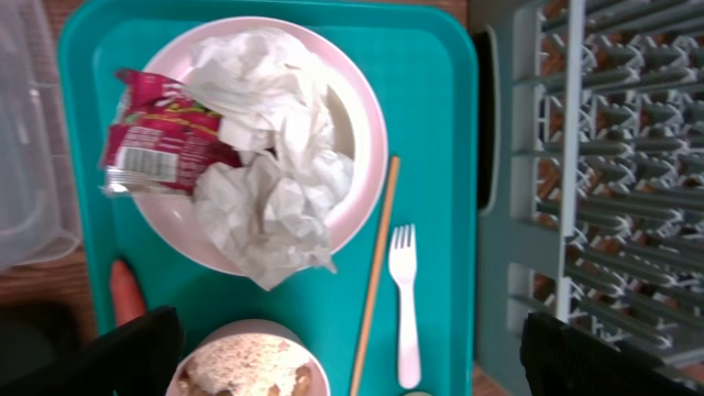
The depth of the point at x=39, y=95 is 0.236 metres.
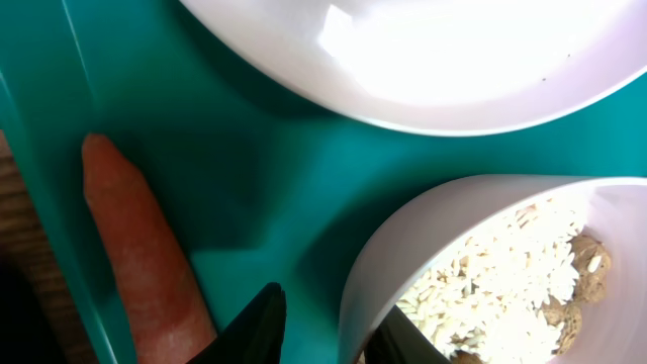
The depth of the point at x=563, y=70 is 0.099 metres.
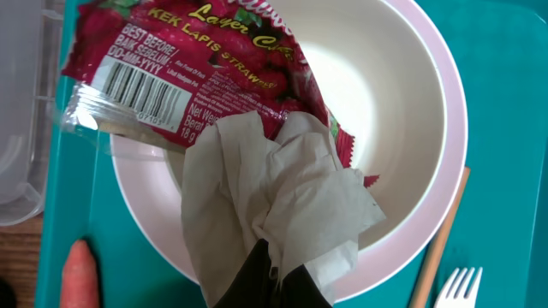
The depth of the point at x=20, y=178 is 0.152 metres.
